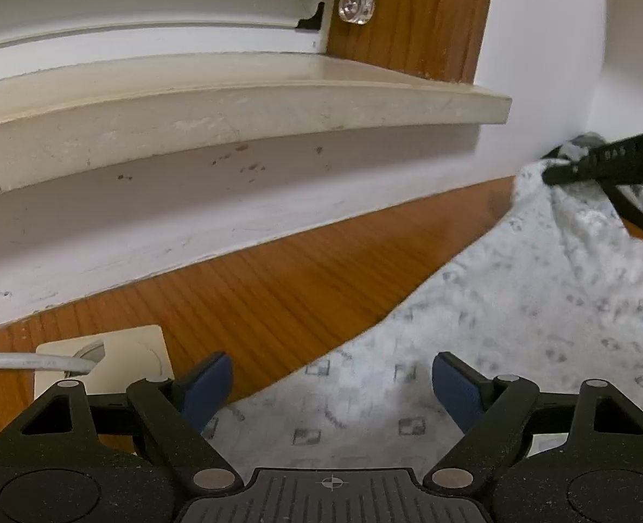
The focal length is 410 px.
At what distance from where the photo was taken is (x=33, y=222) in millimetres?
161

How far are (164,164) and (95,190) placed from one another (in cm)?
3.9

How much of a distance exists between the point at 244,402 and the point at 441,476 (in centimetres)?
11.4

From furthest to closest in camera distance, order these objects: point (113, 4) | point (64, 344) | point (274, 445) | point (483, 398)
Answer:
point (113, 4), point (64, 344), point (274, 445), point (483, 398)

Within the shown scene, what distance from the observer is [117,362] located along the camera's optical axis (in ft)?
0.552

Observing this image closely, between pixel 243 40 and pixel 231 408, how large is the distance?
0.265 meters

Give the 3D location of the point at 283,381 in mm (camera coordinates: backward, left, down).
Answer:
(-172, 17, 52)

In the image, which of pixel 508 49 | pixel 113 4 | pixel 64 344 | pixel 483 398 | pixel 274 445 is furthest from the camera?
pixel 508 49

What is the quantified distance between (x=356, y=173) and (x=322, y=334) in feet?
0.459

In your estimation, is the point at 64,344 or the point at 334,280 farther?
the point at 334,280

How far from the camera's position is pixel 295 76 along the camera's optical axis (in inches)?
7.76

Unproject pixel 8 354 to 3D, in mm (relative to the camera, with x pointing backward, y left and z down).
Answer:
(-144, 145, 43)

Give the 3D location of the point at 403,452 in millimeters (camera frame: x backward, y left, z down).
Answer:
(-140, -31, 72)

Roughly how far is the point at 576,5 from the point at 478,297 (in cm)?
51.6

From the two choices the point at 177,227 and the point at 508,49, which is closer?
the point at 177,227

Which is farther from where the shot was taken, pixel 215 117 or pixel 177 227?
pixel 177 227

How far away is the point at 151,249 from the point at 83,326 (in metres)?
0.059

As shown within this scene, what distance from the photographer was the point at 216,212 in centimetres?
23.5

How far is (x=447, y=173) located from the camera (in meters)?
0.389

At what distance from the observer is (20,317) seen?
17.3cm

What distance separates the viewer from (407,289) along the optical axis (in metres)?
0.252

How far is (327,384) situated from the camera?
0.168 m

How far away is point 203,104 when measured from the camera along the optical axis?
0.506ft
